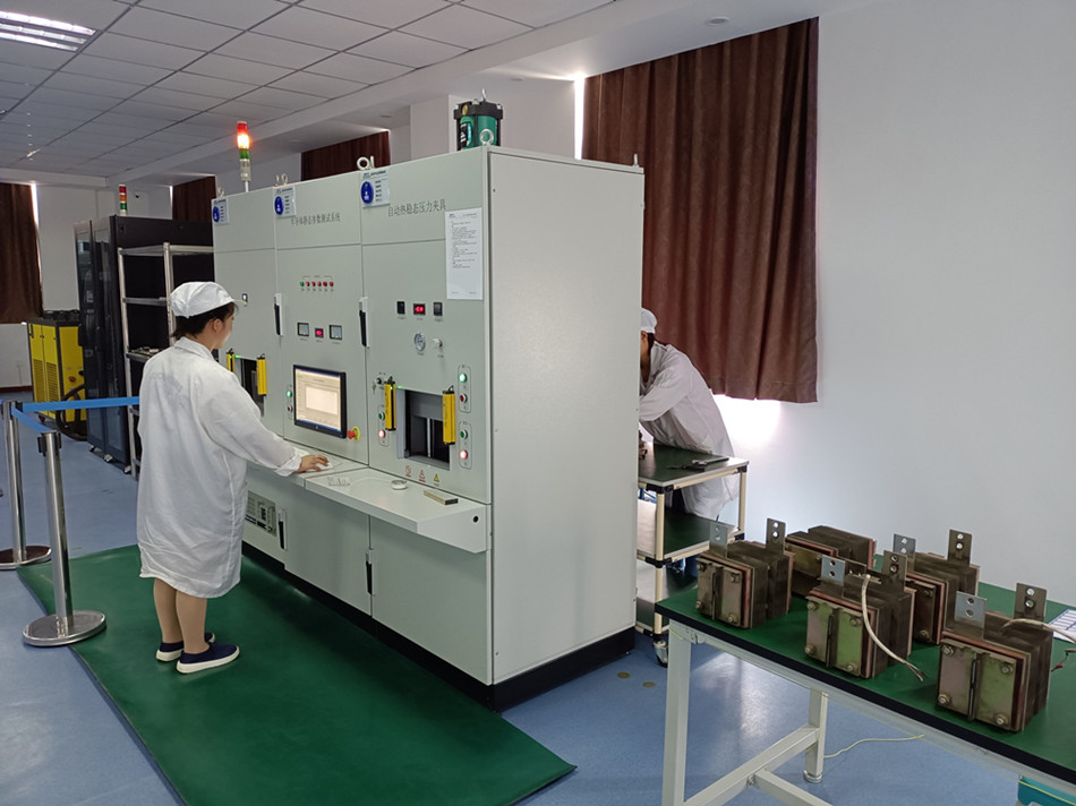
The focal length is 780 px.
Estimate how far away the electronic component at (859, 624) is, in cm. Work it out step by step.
Endpoints: (843, 561), (843, 672)
Physical size ≈ 24.0 cm
Size in pixels = 672 - 561 = 111 px
Distance = focal length * physical size / size in pixels = 780 * 24.0 / 111 = 168.6 cm
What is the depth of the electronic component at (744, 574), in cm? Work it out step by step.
Endpoints: (722, 523), (722, 623)
Physical size ≈ 24.3 cm
Size in pixels = 623 - 523 = 100 px
Distance = focal length * physical size / size in pixels = 780 * 24.3 / 100 = 189.5 cm
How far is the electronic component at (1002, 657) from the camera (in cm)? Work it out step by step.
Endpoints: (1017, 583), (1017, 731)
Physical size ≈ 28.3 cm
Size in pixels = 731 - 583 = 148 px
Distance = focal length * physical size / size in pixels = 780 * 28.3 / 148 = 149.1 cm
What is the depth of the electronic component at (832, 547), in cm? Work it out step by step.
Endpoints: (785, 549), (874, 549)
Physical size ≈ 23.2 cm
Size in pixels = 874 - 785 = 89 px
Distance = focal length * physical size / size in pixels = 780 * 23.2 / 89 = 203.3 cm
